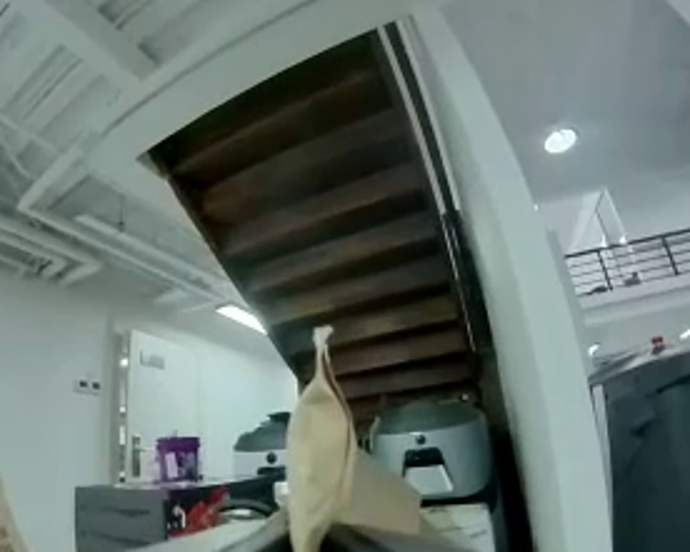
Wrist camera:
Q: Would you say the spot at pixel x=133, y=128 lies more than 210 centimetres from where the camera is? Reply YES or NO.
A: NO
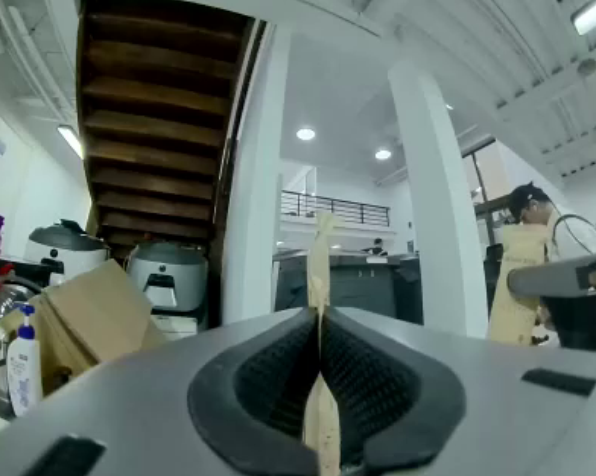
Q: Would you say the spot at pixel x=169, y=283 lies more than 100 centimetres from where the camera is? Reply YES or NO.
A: YES
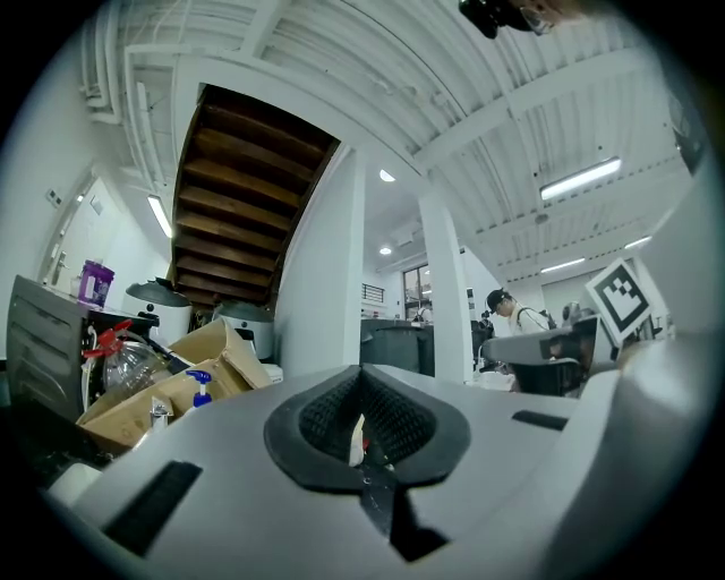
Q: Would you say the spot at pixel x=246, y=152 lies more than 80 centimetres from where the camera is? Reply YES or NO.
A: YES
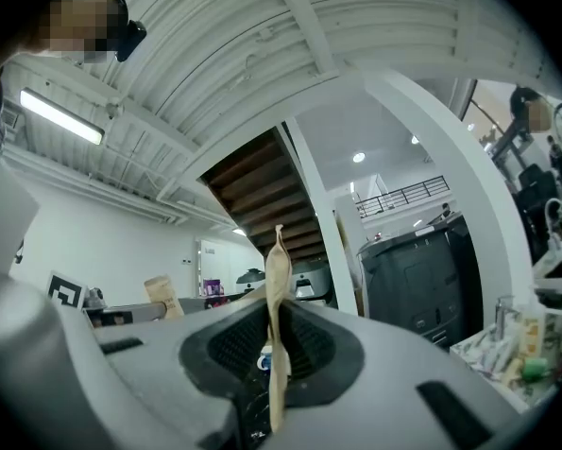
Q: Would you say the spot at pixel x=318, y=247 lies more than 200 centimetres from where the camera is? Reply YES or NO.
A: YES
